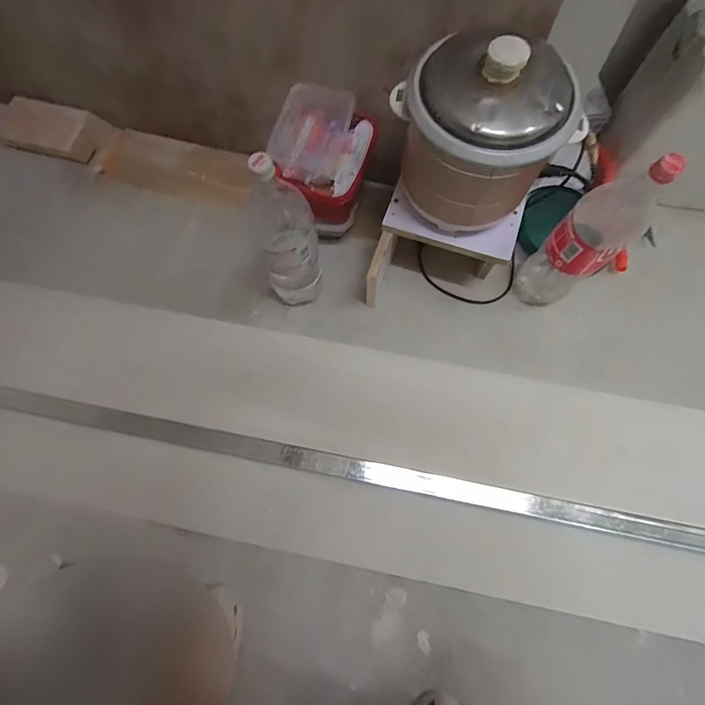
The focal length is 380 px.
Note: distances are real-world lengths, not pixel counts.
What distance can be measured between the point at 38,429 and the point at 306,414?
19.51 inches

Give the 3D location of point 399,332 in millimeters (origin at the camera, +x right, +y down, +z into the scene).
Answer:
(89, -38, 715)

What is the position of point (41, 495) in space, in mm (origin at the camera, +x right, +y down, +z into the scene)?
(-564, 260, 684)

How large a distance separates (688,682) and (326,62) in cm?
119.1

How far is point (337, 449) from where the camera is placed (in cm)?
68.2

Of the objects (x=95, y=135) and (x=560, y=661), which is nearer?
(x=560, y=661)

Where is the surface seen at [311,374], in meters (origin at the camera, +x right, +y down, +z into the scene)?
(-0.077, 0.041, 0.708)

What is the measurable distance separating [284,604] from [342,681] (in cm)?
14.4

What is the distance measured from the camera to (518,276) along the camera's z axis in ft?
2.542

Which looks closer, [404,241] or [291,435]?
[291,435]

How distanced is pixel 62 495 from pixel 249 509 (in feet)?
1.157

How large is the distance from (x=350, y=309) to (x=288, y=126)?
0.341m

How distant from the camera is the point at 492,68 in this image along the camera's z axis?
0.457 meters

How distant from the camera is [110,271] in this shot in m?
0.914

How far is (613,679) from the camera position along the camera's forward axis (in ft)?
2.006

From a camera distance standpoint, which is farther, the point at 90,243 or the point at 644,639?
the point at 90,243

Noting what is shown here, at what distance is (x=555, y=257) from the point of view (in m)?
0.615

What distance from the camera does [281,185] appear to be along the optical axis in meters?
0.497

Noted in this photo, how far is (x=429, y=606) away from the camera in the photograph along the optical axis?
62.9 centimetres

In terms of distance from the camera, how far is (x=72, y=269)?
0.921m

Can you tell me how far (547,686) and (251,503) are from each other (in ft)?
1.925
